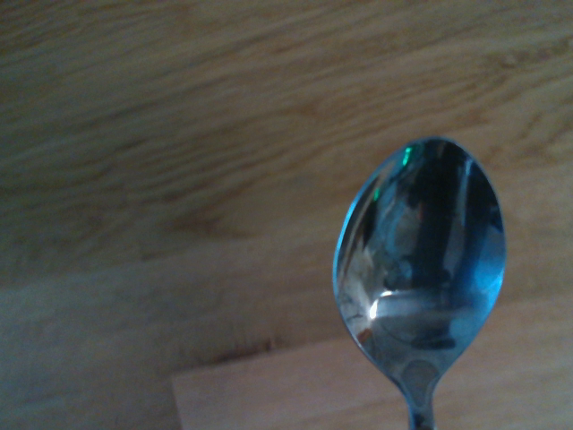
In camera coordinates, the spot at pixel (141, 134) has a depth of 22.2 centimeters.
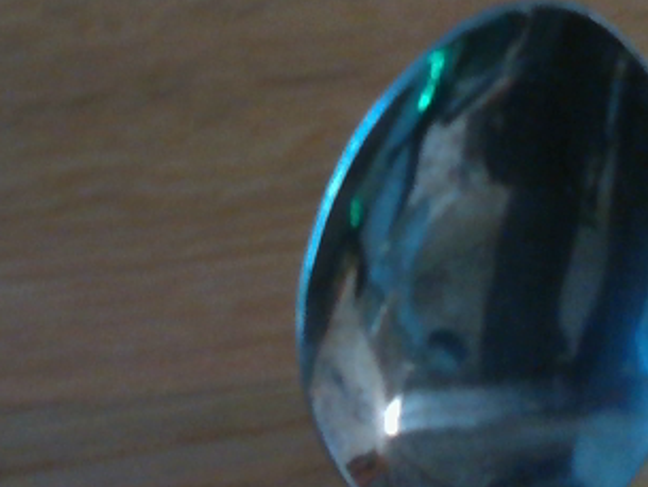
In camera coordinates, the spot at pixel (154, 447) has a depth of 24.0 centimeters.
